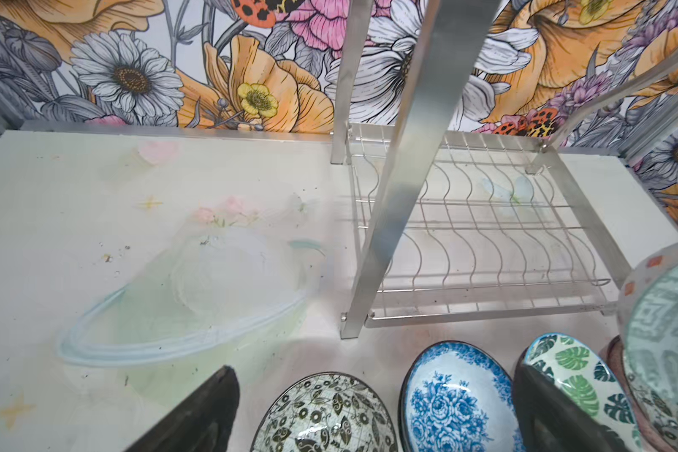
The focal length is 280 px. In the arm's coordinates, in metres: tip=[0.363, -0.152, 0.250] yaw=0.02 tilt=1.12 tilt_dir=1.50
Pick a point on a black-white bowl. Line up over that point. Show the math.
Black-white bowl: at (325, 435)
Spot straight below the gripper: (332, 432)
Offset right in the picture ≈ -0.006 m
Offset up in the picture ≈ -0.003 m
Picture right, in the arm's axes = (cos(yaw), sin(yaw)) = (cos(0.02), sin(0.02)) = (1.000, 0.020)
Picture up, in the arm's axes = (-sin(yaw), cos(yaw)) = (-0.020, 1.000)
Move = offset right × picture right + offset up × picture up = -0.006 × (1.000, 0.020) + (-0.003) × (-0.020, 1.000) = (-0.006, -0.003) m
Goal = tip + move = (0.363, -0.152) + (-0.006, -0.003) = (0.357, -0.155) m
Length of the move = √((-0.006)² + (-0.003)²) = 0.007 m
Already lined up (within 0.02 m)? 0.007 < 0.02, so yes
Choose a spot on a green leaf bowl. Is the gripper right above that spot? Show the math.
Green leaf bowl: at (583, 374)
Spot straight below the gripper: (332, 432)
Offset right in the picture ≈ 0.265 m
Offset up in the picture ≈ 0.045 m
Picture right, in the arm's axes = (cos(yaw), sin(yaw)) = (cos(0.02), sin(0.02)) = (1.000, 0.020)
Picture up, in the arm's axes = (-sin(yaw), cos(yaw)) = (-0.020, 1.000)
Move = offset right × picture right + offset up × picture up = 0.265 × (1.000, 0.020) + 0.045 × (-0.020, 1.000) = (0.264, 0.050) m
Goal = tip + move = (0.363, -0.152) + (0.264, 0.050) = (0.627, -0.102) m
Length of the move = √(0.264² + 0.050²) = 0.269 m
Lined up (within 0.02 m)? 0.269 ≥ 0.02, so no
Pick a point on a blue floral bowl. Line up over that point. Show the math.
Blue floral bowl: at (451, 412)
Spot straight below the gripper: (332, 432)
Offset right in the picture ≈ 0.116 m
Offset up in the picture ≈ 0.013 m
Picture right, in the arm's axes = (cos(yaw), sin(yaw)) = (cos(0.02), sin(0.02)) = (1.000, 0.020)
Picture up, in the arm's axes = (-sin(yaw), cos(yaw)) = (-0.020, 1.000)
Move = offset right × picture right + offset up × picture up = 0.116 × (1.000, 0.020) + 0.013 × (-0.020, 1.000) = (0.116, 0.015) m
Goal = tip + move = (0.363, -0.152) + (0.116, 0.015) = (0.479, -0.137) m
Length of the move = √(0.116² + 0.015²) = 0.117 m
Already lined up (within 0.02 m)? 0.117 ≥ 0.02, so no
